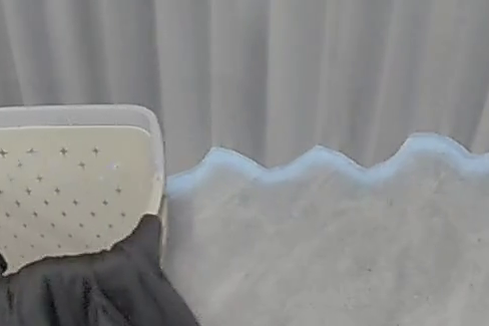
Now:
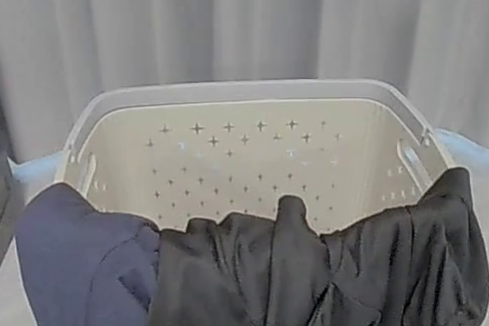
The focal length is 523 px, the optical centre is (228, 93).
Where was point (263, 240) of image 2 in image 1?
out of view
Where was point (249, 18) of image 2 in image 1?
[88, 34]
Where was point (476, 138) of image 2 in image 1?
[355, 156]
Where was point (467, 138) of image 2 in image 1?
[345, 156]
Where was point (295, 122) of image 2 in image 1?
[66, 149]
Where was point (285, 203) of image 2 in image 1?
out of view
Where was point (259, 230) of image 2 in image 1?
out of view
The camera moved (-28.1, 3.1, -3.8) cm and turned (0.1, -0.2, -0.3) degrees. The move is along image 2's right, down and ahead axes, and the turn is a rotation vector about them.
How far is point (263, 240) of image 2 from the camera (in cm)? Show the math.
Match in image 1: out of view, so can't triangulate
Depth ≈ 43.5 cm
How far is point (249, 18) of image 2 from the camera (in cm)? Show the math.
Match in image 1: (88, 34)
Lens distortion: small
Without the rotation = (88, 34) rotated by (-0.1, 0.2, 0.3) degrees = (90, 34)
Disparity in x = 90 - 249 = -159 px
Pixels from centre = 90 - 228 = -138 px
Depth = (focal length * move right - pixels from centre * move ahead) / disparity = (523 * (-28.1) - (-138) * (-3.8)) / (-159) = (-14696.3 - 524.4) / (-159) = -15220.7 / (-159) = 95.7 cm
